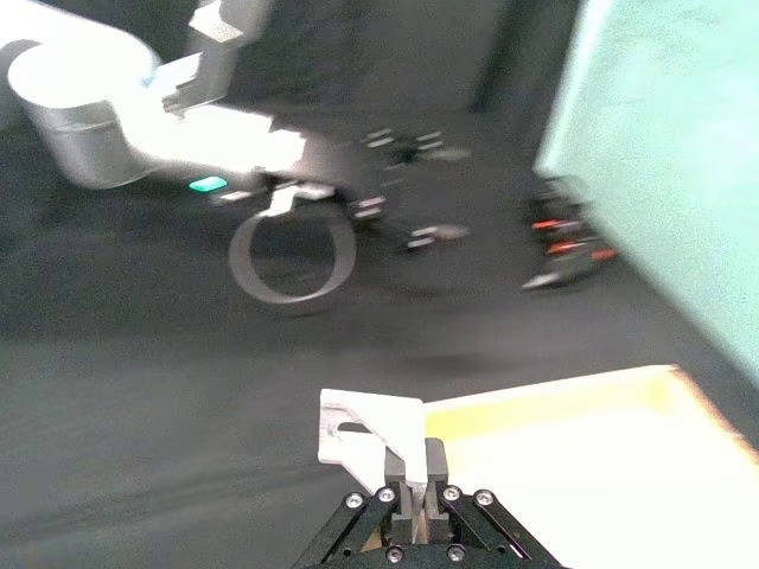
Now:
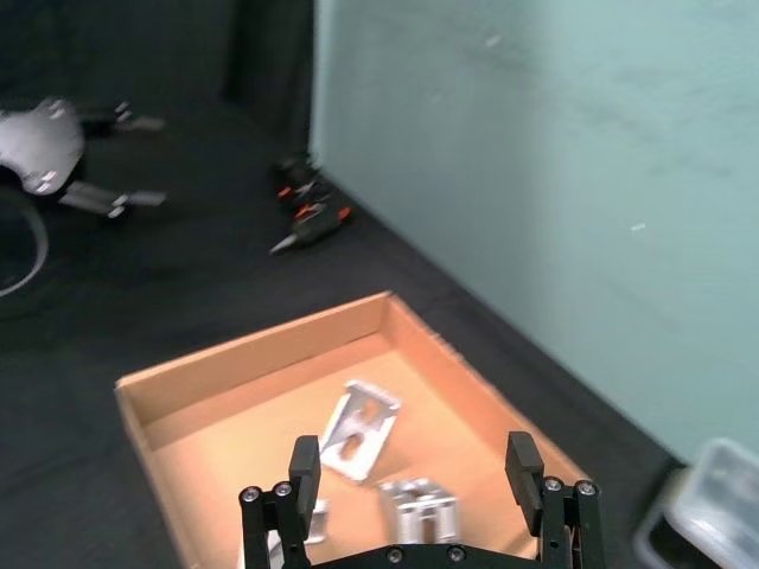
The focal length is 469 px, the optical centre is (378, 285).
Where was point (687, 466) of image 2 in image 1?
out of view
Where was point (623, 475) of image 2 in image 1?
out of view
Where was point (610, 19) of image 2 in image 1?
out of view
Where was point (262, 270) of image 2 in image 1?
[518, 306]
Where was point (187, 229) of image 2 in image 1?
[447, 249]
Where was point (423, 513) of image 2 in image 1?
out of view
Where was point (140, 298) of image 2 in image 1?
[409, 314]
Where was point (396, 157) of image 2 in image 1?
[640, 188]
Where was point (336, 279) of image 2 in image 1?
[592, 330]
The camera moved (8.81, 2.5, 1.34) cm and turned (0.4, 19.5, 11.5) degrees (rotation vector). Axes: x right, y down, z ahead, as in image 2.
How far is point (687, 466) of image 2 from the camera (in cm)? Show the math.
In image 1: out of view, so can't triangulate
Estimated depth ≈ 35.0 cm
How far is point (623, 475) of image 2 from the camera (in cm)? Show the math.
In image 1: out of view, so can't triangulate
Estimated depth ≈ 33.3 cm
